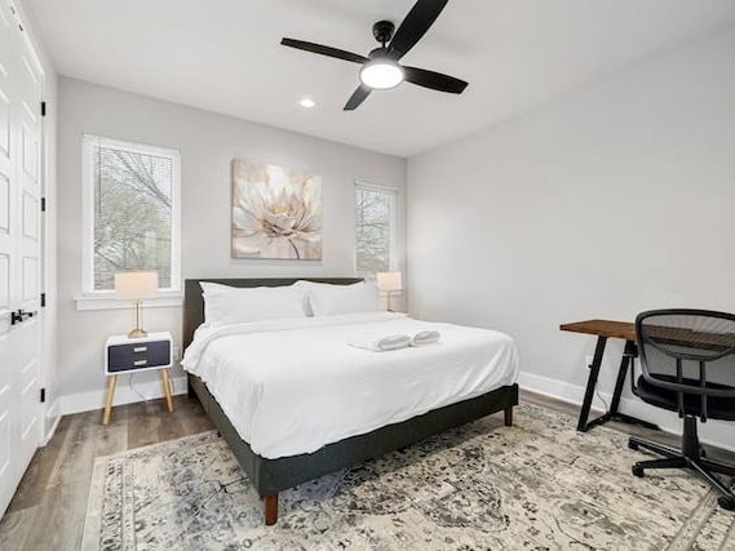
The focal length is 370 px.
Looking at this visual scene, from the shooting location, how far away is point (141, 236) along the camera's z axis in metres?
3.40

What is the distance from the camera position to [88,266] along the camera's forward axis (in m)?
3.16

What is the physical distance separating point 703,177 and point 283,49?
3147mm

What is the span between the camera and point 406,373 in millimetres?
2190

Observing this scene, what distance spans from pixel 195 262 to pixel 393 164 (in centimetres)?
291

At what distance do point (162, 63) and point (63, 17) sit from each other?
0.61m

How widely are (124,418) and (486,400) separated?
9.38ft

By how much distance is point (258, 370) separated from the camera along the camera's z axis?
1841 mm

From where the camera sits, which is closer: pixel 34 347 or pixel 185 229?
pixel 34 347

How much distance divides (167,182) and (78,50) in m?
1.16

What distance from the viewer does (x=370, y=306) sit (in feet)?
12.9

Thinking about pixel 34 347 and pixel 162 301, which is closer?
pixel 34 347

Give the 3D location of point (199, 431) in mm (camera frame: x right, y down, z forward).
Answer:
(-1268, 1179, 2773)

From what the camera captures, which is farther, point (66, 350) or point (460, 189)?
point (460, 189)

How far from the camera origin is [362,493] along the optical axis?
6.59 ft

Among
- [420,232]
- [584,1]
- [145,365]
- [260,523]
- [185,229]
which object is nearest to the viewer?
[260,523]

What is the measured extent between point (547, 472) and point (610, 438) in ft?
2.72

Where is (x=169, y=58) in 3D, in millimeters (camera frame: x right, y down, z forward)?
(-1494, -1638, 2773)

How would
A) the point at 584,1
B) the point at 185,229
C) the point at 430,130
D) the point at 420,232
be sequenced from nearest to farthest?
1. the point at 584,1
2. the point at 185,229
3. the point at 430,130
4. the point at 420,232

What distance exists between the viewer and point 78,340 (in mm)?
3110

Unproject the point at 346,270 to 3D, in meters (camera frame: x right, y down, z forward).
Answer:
(-0.26, -0.07, 4.66)

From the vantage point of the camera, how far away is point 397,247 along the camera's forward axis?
5188 mm

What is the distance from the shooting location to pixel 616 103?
3.09 metres
